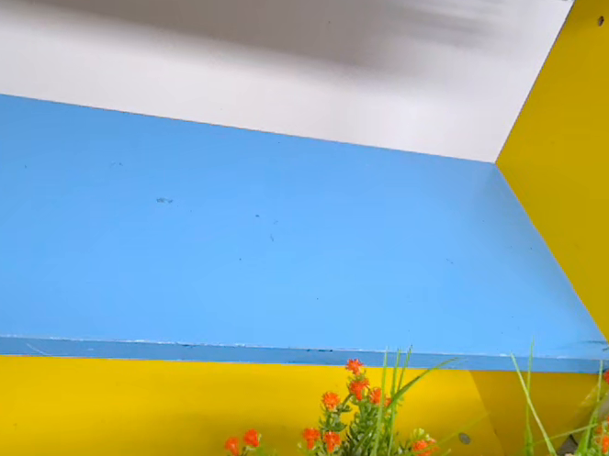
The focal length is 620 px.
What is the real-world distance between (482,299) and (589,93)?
0.504 ft

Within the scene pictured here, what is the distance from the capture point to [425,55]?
665 mm

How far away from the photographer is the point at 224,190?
15.76 inches

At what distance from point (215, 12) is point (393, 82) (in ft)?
0.651

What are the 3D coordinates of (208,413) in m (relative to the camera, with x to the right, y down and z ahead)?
(-0.068, 0.125, 0.428)

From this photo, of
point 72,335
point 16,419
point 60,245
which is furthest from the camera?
point 16,419

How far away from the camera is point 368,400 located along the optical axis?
27.4cm

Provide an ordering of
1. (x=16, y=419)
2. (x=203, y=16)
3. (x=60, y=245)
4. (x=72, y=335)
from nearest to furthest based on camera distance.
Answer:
(x=72, y=335) < (x=60, y=245) < (x=16, y=419) < (x=203, y=16)

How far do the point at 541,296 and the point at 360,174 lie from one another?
0.148 meters

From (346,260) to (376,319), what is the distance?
0.152 feet

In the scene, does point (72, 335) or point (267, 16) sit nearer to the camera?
point (72, 335)

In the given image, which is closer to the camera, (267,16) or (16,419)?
(16,419)

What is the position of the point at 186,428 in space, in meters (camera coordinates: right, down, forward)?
(-0.082, 0.130, 0.413)

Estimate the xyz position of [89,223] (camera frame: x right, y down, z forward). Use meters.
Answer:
(-0.120, -0.001, 0.346)

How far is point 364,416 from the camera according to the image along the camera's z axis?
10.73 inches

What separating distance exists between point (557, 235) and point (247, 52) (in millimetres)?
341

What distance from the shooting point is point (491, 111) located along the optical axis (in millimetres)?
722

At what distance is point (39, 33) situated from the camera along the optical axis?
574 mm

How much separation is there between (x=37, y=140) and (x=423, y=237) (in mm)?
254

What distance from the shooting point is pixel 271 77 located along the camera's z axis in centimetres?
64.5

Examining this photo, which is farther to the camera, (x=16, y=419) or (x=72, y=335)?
(x=16, y=419)

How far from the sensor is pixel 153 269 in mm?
331

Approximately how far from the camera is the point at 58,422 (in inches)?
15.42
